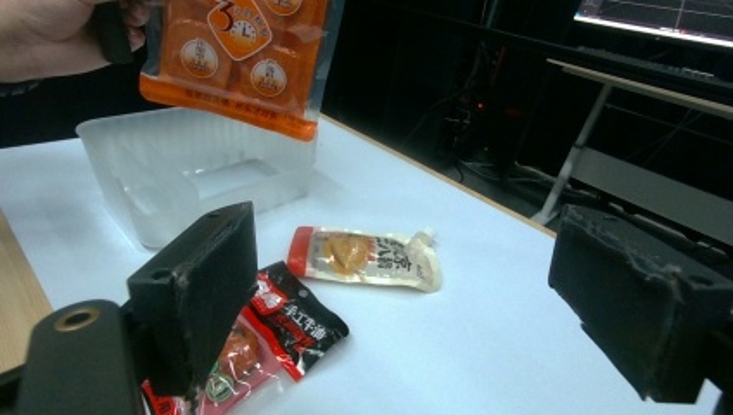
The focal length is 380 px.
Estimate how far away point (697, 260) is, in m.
1.64
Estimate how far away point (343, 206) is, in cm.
50.2
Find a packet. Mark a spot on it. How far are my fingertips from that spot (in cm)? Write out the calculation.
Where the fingertips would meet: pixel (395, 228), depth ≈ 11.2 cm
Packet: pixel (343, 255), depth ≈ 39.4 cm
Ahead = object depth - fingertip depth = 39.4 - 11.2 = 28.2 cm
Right of the fingertips ≈ -3.2 cm
Down from the fingertips ≈ 4.4 cm
Distance = √(ahead² + right² + down²) = √(28.2² + (-3.2)² + 4.4²) = 28.7 cm
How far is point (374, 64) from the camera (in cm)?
170.4
